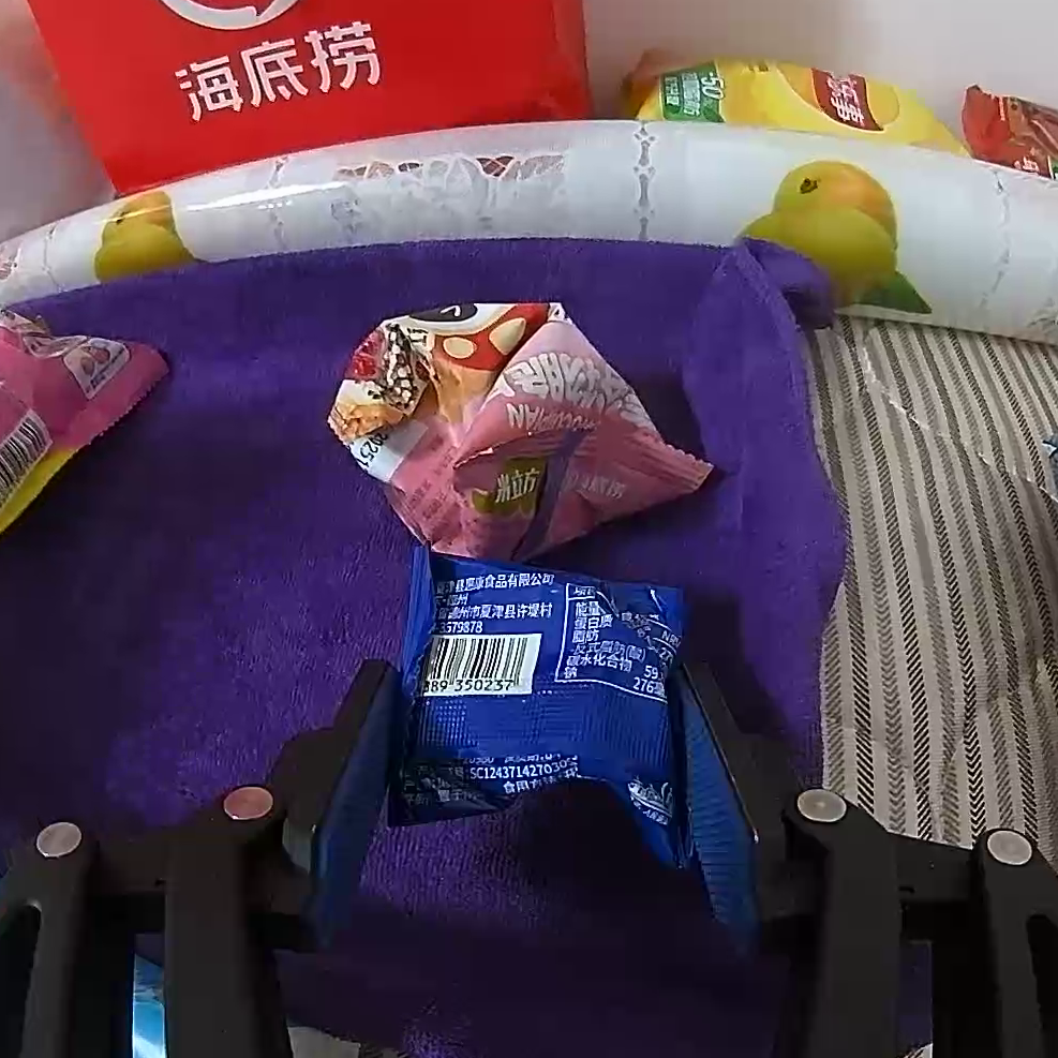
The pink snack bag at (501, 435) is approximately 6.8 cm in width.
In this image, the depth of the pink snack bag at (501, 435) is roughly 12.8 cm.
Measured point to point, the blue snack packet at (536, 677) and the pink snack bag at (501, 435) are 4.8 cm apart.
